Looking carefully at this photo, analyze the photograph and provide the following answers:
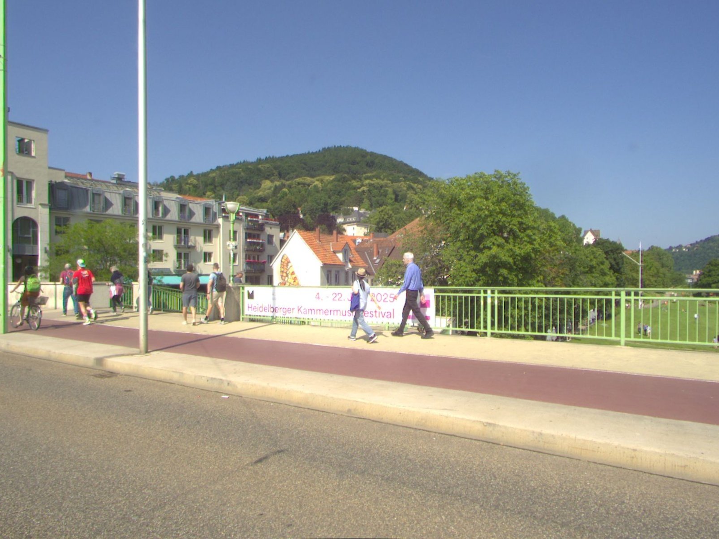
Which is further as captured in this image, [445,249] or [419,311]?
[445,249]

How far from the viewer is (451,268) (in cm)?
3492

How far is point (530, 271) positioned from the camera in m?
30.1

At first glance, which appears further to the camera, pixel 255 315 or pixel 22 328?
pixel 255 315

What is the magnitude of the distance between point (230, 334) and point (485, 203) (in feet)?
71.4

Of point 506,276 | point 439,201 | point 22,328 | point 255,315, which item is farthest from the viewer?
point 439,201

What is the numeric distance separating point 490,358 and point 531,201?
951 inches

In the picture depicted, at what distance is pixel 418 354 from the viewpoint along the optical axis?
25.2 feet

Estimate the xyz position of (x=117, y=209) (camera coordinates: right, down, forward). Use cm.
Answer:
(-2559, -615, 4648)

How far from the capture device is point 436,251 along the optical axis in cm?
3311

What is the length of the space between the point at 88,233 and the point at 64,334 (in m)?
28.3

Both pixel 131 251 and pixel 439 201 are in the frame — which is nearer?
pixel 439 201

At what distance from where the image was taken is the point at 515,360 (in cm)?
715

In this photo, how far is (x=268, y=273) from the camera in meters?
62.0

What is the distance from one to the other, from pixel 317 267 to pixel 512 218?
85.3 ft

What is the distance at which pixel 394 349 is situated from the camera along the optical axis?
27.3 feet

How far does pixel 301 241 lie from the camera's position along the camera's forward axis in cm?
5157

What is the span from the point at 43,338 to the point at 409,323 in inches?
326

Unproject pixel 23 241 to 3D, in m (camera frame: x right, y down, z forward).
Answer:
(-30.25, -2.38, 39.27)

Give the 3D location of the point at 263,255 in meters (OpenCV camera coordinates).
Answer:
(-13.33, -1.79, 60.98)

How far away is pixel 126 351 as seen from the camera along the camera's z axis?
8.27 m

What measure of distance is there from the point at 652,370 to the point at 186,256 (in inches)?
2069

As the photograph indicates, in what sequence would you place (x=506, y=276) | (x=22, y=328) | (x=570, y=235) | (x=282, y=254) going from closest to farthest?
(x=22, y=328), (x=506, y=276), (x=282, y=254), (x=570, y=235)
